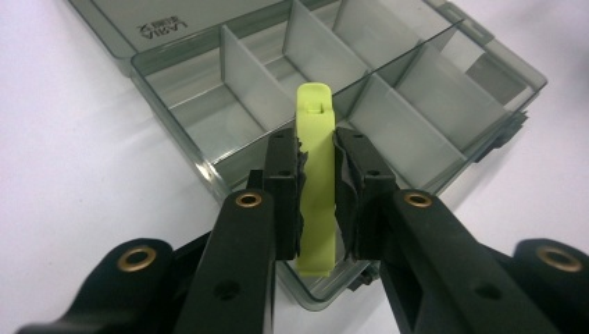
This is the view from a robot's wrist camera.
Say the depth of the yellow-green clip near [317, 173]. Answer: 10 cm
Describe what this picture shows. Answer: A black gripper holds a long yellow-green plastic piece over an open, see-through divided box on a white surface.
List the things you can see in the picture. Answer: Black gripper, yellow-green plastic piece, clear compartment box, white surface
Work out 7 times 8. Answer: 56
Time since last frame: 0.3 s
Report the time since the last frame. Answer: The time since the last frame is 0.3 s.
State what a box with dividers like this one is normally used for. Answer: Sorting and storing small items
